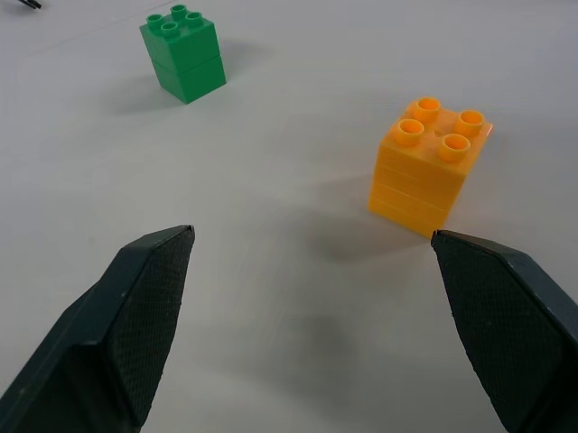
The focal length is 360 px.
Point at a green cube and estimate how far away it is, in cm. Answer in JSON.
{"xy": [183, 55], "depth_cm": 21.3}
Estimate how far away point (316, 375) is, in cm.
12.1
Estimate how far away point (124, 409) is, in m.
0.063
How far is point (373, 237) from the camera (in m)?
0.158
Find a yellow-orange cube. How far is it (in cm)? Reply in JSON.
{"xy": [430, 164], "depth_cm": 13.4}
